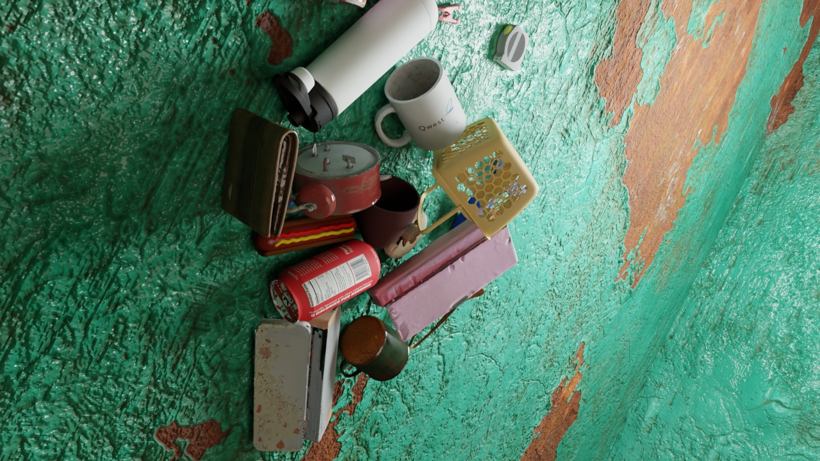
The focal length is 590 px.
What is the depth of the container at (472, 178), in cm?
83.8
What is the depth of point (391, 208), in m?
0.80
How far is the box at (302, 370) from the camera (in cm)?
84.7
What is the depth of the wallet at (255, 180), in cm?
63.7
